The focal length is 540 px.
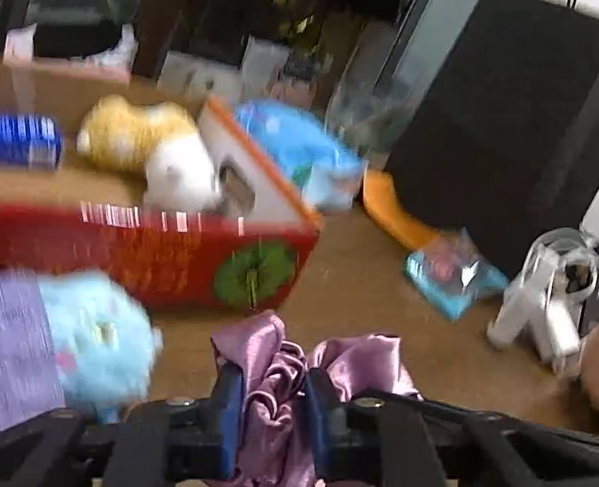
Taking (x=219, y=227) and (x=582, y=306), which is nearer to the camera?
(x=219, y=227)

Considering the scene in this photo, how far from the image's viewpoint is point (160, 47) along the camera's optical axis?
144.9 cm

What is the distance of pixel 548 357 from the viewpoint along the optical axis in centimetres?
46.9

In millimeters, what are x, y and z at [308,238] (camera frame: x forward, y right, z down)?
(343, 6, -3)

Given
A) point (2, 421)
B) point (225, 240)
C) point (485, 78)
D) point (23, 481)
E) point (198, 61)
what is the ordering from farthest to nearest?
point (198, 61), point (485, 78), point (225, 240), point (2, 421), point (23, 481)

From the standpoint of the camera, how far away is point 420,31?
7.392ft

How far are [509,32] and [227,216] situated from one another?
16.10 inches

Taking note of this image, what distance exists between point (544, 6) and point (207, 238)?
48.2 centimetres

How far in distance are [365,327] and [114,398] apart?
0.727 ft

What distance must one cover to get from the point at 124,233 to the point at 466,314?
0.344 meters

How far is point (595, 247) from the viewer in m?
0.556

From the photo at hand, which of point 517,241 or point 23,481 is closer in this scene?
point 23,481

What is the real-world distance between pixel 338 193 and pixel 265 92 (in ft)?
10.374

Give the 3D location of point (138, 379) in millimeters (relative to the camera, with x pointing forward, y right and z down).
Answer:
(237, -75, 64)

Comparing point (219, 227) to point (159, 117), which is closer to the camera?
point (219, 227)

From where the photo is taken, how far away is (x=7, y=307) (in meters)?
0.208

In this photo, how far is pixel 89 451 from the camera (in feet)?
0.281

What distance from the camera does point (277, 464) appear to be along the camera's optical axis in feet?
0.498

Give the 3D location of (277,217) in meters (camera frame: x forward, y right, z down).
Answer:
(0.380, -0.016, -0.019)

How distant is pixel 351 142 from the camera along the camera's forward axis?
66.3 centimetres

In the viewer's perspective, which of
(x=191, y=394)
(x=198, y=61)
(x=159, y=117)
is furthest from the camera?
(x=198, y=61)

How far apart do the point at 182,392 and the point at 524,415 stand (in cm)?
27.7

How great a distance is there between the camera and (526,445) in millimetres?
87
